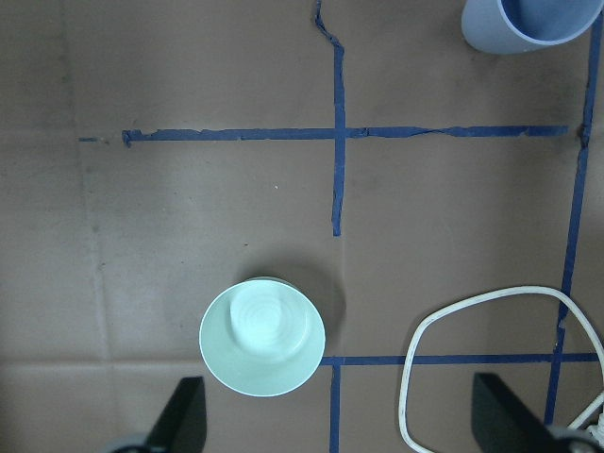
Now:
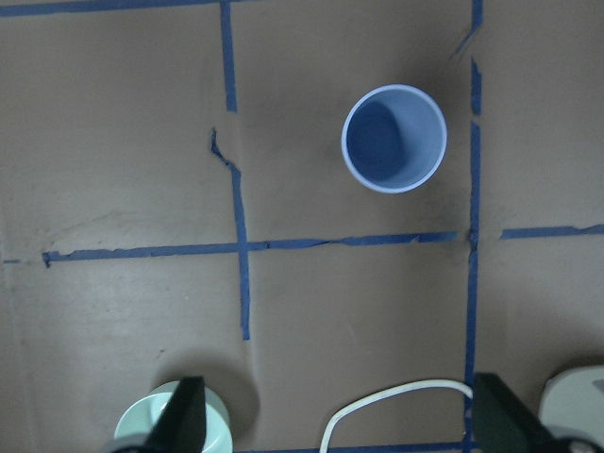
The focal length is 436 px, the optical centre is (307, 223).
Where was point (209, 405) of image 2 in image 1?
[296, 301]
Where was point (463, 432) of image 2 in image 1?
[555, 343]
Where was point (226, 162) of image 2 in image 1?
[330, 37]
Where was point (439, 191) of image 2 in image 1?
[554, 79]
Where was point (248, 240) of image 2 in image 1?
[347, 125]
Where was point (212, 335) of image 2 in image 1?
[300, 229]
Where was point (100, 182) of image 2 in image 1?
[192, 53]
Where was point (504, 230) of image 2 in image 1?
out of view
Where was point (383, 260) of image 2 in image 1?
[488, 154]
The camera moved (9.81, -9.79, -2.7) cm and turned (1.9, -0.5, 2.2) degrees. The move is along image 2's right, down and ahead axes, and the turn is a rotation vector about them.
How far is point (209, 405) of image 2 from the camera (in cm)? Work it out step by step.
Match in image 1: (296, 301)
Lens distortion: small
Corrected for the turn = (296, 301) rotated by (-1.9, 0.5, -2.2) degrees = (303, 316)
Parallax in x = 303 − 209 = 94 px
Pixels from centre = 303 − 307 = -4 px
Depth = (focal length × move right − pixels from centre × move ahead) ÷ parallax = (436 × 9.81 − (-4) × (-2.7)) ÷ 94 = (4277.16 − 10.8) ÷ 94 = 4266.36 ÷ 94 = 45.4 cm
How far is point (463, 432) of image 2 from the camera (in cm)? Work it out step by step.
Match in image 1: (555, 343)
Lens distortion: small
Corrected for the turn = (555, 343) rotated by (-1.9, 0.5, -2.2) degrees = (567, 349)
Parallax in x = 567 − 463 = 104 px
Pixels from centre = 567 − 307 = 260 px
Depth = (focal length × move right − pixels from centre × move ahead) ÷ parallax = (436 × 9.81 − 260 × (-2.7)) ÷ 104 = (4277.16 − (-702)) ÷ 104 = 4979.16 ÷ 104 = 47.9 cm
